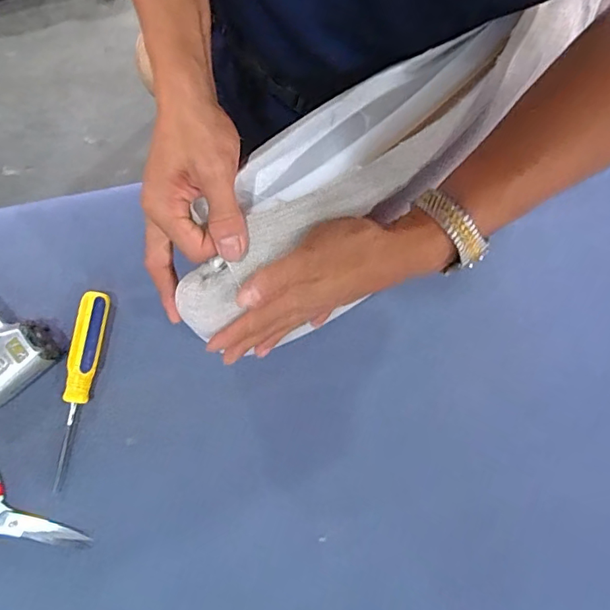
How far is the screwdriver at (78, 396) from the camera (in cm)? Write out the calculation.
Edge pixels: (98, 291), (54, 492)
Real size across the line of sight: about 20.9 cm
Size in pixels = sqrt((98 - 54)^2 + (492 - 291)^2) = 206 px
Focal length: about 490 px
Depth = focal length * real size / size in pixels = 490 * 20.9 / 206 = 49.7 cm
